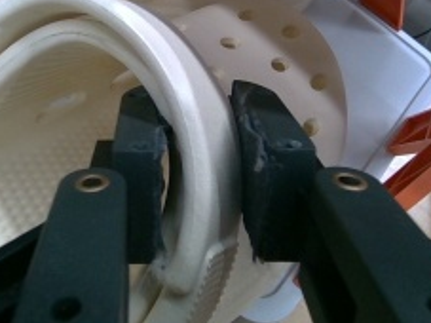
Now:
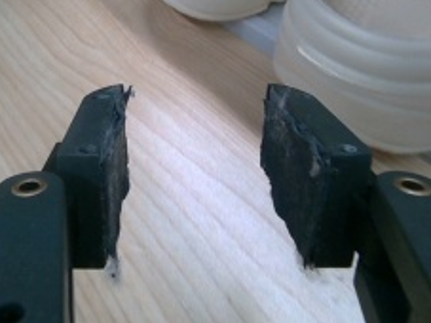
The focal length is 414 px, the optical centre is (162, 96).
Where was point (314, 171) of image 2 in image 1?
on the gripper
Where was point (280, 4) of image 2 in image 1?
hidden
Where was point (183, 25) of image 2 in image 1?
out of view
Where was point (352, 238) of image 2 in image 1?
on the gripper
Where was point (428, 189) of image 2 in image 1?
on the gripper
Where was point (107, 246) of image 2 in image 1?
on the gripper
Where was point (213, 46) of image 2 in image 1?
out of view
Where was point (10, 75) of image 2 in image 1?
out of view
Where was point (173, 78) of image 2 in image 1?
out of view
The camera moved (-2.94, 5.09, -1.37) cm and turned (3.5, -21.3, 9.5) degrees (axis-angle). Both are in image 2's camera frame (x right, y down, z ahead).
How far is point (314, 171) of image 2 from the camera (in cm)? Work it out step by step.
In image 1: it moves with the camera, so can't triangulate
Estimated depth ≈ 7.7 cm
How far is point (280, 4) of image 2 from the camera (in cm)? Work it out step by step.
In image 1: hidden, so can't triangulate
Estimated depth ≈ 23.1 cm
